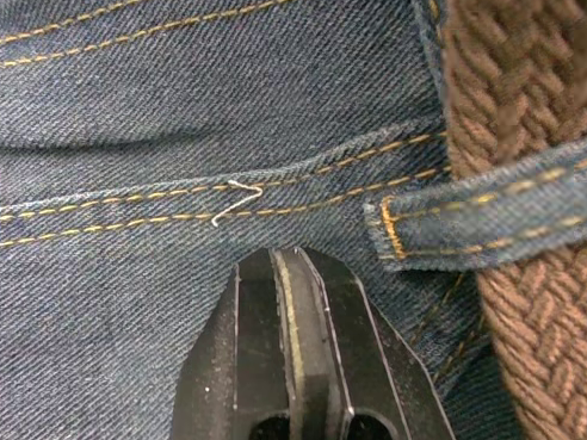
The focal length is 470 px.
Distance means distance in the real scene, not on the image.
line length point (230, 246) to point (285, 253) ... 2.2 cm
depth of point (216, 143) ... 9.8 cm
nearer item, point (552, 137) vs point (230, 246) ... Point (552, 137)
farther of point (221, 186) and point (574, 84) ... Point (221, 186)
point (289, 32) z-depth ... 9.3 cm
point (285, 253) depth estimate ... 7.8 cm
